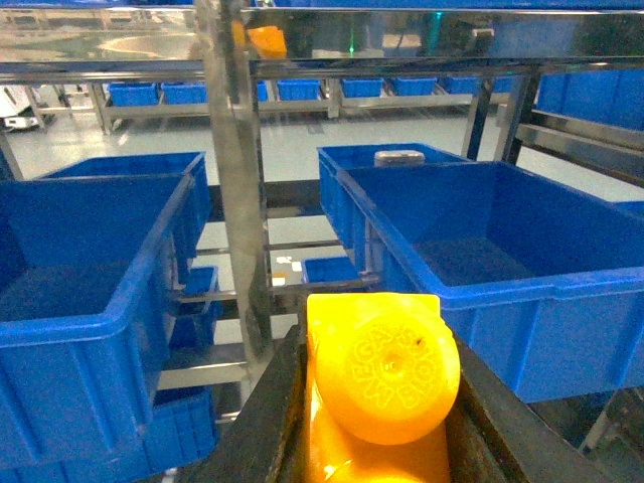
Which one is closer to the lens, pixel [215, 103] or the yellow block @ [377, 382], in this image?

the yellow block @ [377, 382]

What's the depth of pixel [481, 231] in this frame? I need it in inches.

35.2 in

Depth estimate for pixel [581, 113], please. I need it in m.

1.111 m

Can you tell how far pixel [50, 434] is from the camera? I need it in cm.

38.1 cm

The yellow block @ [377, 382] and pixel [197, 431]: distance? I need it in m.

0.887 m

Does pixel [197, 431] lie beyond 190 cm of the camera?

no

